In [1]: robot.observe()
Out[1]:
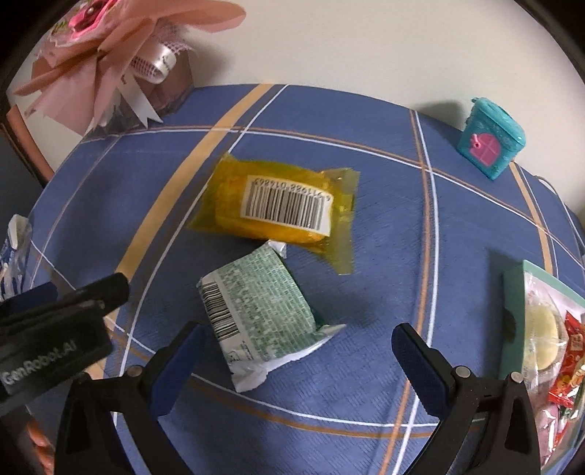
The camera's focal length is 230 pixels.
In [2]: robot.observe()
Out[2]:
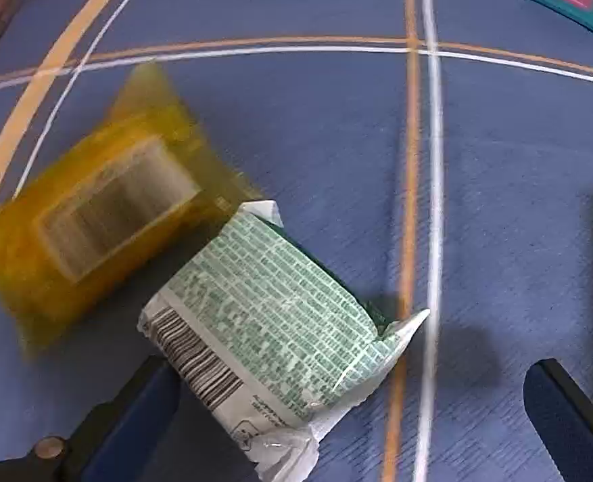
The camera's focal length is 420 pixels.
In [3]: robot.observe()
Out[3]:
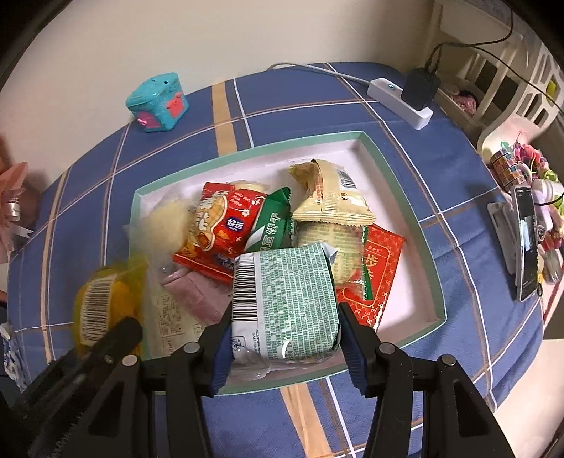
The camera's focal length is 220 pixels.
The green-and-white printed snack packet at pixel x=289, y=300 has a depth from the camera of 3.8 inches.
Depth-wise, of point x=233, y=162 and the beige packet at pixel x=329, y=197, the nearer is the beige packet at pixel x=329, y=197.
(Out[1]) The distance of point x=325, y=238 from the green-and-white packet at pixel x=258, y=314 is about 2.1 inches.
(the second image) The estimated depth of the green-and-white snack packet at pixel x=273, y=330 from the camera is 4.2 inches.
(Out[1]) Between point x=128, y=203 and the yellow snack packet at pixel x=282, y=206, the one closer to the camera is the yellow snack packet at pixel x=282, y=206.
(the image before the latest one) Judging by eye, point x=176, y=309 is 4.5 inches from the camera.
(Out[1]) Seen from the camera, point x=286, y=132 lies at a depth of 8.3 inches.
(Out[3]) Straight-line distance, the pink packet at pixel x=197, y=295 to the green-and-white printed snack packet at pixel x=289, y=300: 3.8 inches.
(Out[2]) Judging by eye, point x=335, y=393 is 4.0 inches from the camera.
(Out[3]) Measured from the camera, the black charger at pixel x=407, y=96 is 10.1 inches away.
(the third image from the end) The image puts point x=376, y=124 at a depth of 8.8 inches.
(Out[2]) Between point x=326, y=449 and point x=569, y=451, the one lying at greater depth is point x=326, y=449.
